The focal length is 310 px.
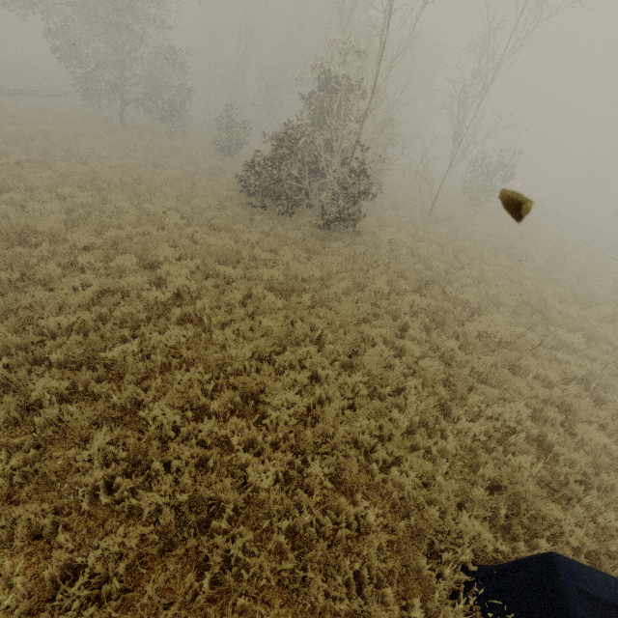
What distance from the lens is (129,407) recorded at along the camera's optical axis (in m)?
4.83

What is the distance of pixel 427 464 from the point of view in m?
5.05

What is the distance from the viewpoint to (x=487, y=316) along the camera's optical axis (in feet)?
32.0

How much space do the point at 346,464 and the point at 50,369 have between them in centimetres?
550

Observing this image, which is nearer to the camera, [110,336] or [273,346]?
[110,336]

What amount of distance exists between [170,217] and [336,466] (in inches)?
407

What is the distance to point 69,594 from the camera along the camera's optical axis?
10.2 ft

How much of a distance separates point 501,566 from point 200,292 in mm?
7677

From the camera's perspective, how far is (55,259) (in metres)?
7.64

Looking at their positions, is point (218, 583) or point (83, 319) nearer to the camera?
point (218, 583)

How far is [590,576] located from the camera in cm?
311

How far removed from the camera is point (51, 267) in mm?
7152

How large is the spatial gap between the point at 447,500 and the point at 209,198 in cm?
1335

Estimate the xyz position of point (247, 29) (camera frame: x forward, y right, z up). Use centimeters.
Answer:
(2159, -429, 1954)

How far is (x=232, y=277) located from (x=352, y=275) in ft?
13.8

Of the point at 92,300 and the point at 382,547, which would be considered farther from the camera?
the point at 92,300

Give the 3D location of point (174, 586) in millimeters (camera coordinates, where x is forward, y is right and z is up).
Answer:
(3570, -1556, -3208)

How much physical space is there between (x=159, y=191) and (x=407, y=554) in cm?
1540

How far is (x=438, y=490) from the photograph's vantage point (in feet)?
16.3

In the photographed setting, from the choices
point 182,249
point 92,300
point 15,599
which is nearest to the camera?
point 15,599

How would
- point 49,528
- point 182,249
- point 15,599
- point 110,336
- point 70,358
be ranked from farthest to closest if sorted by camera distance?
point 182,249, point 110,336, point 70,358, point 49,528, point 15,599
